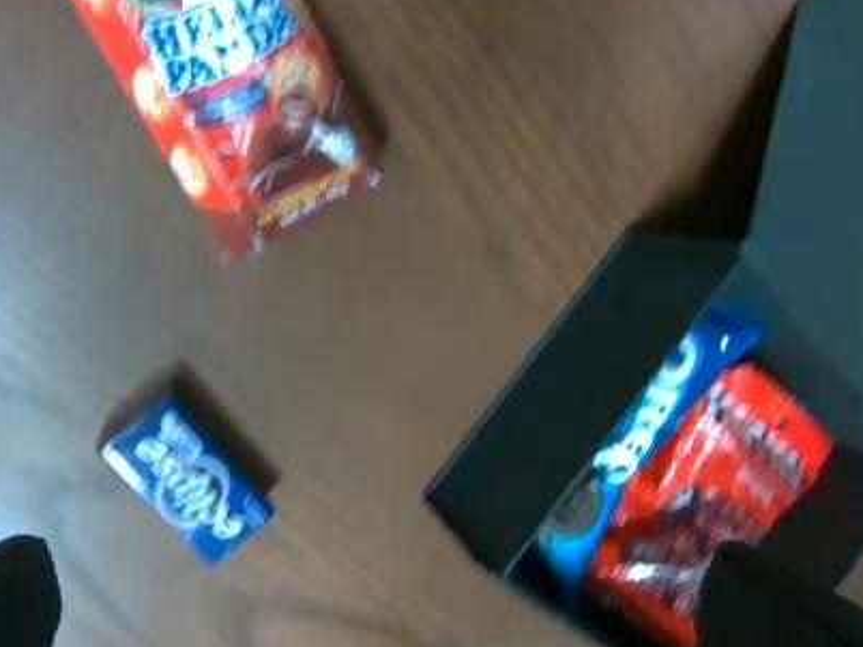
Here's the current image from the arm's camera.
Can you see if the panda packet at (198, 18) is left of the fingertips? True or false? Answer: true
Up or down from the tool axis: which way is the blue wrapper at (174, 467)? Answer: down
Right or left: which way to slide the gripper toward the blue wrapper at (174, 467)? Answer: left
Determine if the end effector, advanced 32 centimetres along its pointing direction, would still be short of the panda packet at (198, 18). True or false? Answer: false
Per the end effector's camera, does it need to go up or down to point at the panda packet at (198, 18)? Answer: up
